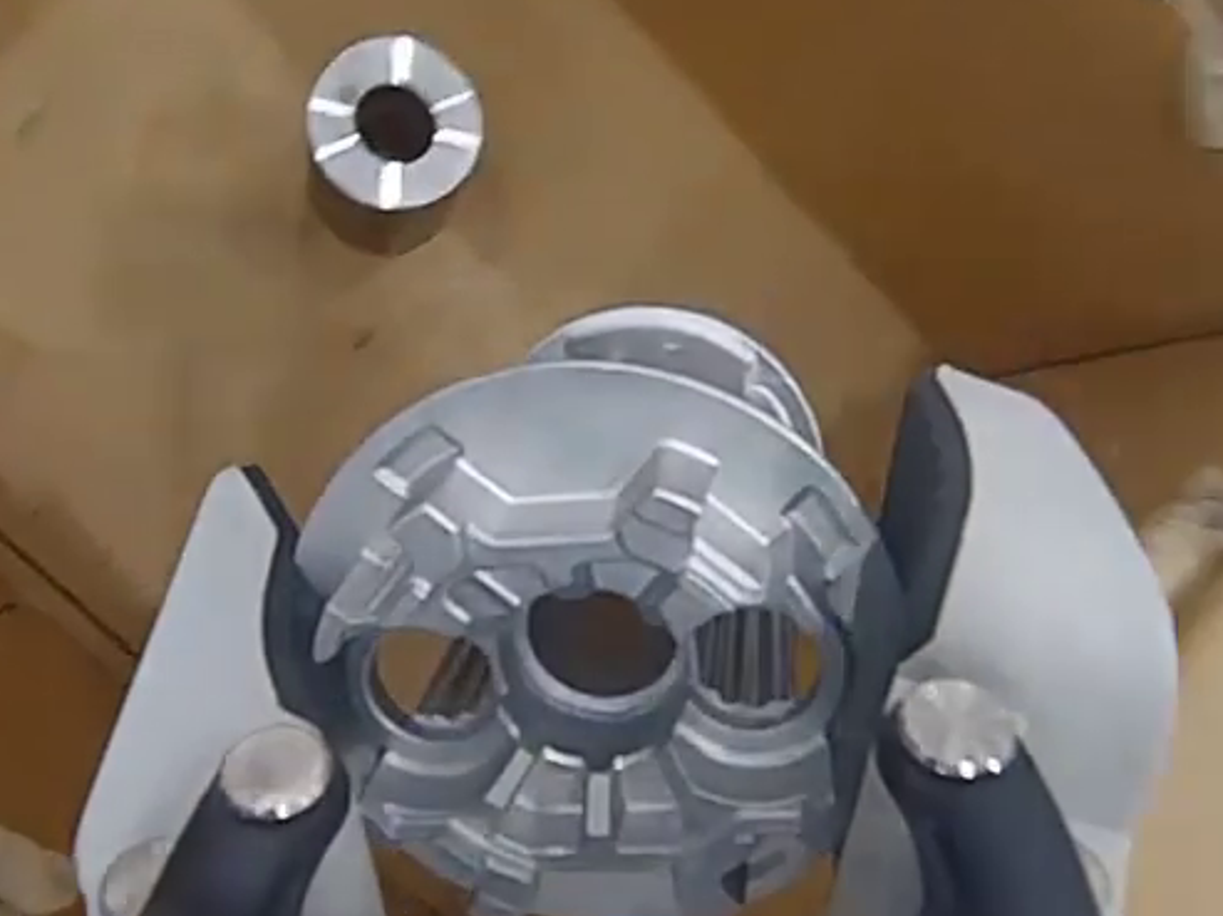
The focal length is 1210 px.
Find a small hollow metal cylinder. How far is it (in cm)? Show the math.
Location: (390, 112)
Edge pixels: (308, 141), (482, 141)
Apparent size = 482 - 308 = 174 px
Actual size ≈ 3.9 cm
Distance = focal length * actual size / apparent size = 1210 * 3.9 / 174 = 27.1 cm
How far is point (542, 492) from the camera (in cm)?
10.3
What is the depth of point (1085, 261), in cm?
26.7
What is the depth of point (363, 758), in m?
0.113
